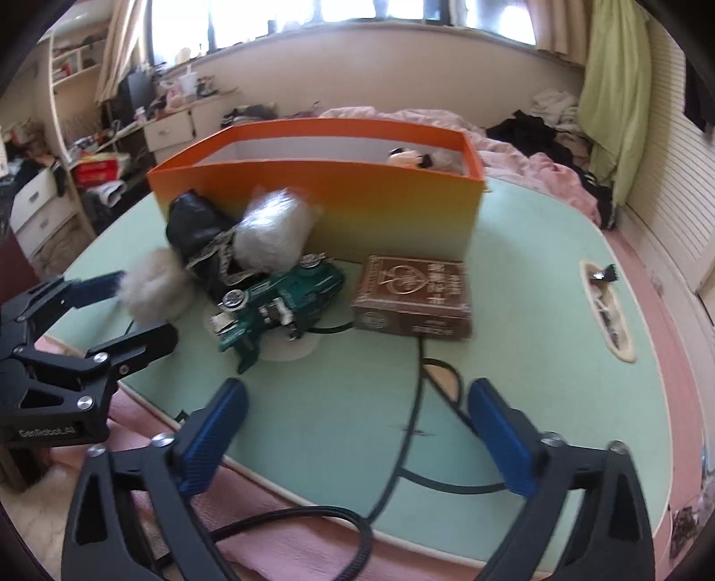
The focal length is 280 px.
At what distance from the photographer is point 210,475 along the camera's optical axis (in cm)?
6.6

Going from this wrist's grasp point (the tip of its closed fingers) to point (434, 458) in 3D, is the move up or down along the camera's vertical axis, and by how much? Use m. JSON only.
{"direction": "down", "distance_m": 0.027}

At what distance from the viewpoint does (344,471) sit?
9.4cm

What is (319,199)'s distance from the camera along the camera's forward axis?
13.9cm

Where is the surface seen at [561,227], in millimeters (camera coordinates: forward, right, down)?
(222, 213, -80)

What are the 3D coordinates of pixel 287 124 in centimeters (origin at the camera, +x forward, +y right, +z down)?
(22.3, -6.9, -17.6)

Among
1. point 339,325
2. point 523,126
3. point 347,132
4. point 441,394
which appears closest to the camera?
point 441,394

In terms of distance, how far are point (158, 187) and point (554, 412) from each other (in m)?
0.29

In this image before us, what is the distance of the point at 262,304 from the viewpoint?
12.1 centimetres

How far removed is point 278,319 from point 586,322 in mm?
195

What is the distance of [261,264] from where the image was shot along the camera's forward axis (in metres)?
0.12

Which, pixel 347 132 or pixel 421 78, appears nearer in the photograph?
pixel 347 132

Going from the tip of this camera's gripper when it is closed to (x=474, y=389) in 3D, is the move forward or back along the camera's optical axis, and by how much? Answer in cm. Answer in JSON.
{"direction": "back", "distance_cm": 2.7}

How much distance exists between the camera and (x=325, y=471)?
94 mm

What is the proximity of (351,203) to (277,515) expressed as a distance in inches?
5.77

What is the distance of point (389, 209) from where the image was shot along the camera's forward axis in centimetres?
13.3

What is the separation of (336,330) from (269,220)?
6.4 centimetres

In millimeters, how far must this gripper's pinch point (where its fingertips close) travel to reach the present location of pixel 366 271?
55

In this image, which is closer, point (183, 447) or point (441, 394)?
point (183, 447)

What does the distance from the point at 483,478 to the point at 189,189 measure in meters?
0.23

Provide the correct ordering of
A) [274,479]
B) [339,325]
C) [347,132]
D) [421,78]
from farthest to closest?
[421,78], [347,132], [339,325], [274,479]

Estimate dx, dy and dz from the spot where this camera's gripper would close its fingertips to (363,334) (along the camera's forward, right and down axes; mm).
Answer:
(9, 2, -21)

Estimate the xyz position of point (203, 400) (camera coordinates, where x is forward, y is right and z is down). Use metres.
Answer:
(0.111, -0.073, 0.046)

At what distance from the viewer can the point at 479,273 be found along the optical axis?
17.0 centimetres

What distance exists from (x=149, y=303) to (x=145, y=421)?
0.207ft

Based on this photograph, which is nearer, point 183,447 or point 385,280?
point 183,447

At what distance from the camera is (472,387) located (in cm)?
10.5
